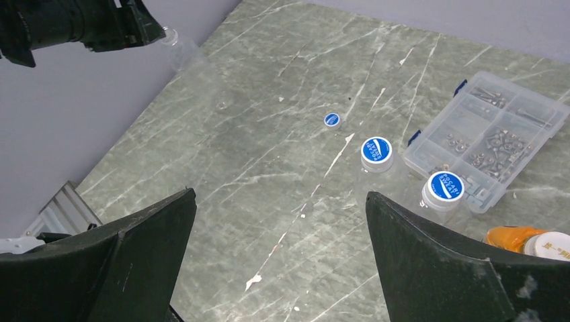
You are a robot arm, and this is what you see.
- How far sideways must you move the gripper to be aligned with the white cap located at (376, 159)?
- Right: 0.088 metres.
- Forward distance along the approach axis, fingertips to the bottle located at (523, 239)?
- 0.020 metres.
- What's the remaining forward stroke to the white cap located at (376, 159)?
- 0.098 metres.
- does the tool need to go right to center on the bottle located at (523, 239)
Reply YES or NO.
- YES.
